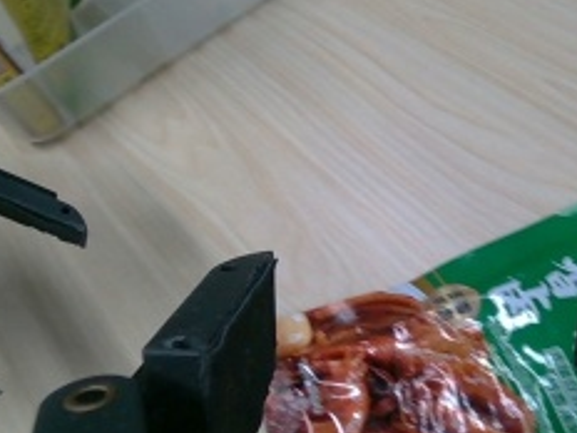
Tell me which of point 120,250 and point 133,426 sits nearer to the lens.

I'd say point 133,426.

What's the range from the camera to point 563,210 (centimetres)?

The depth is 25.0cm.

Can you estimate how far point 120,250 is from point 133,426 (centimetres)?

Around 26.1cm.

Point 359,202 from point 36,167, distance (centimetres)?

About 21.5cm.

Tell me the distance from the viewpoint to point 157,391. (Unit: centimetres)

7.1cm from the camera.

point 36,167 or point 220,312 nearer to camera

Point 220,312 is nearer.

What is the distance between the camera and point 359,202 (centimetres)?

Somewhere near 28.7cm.

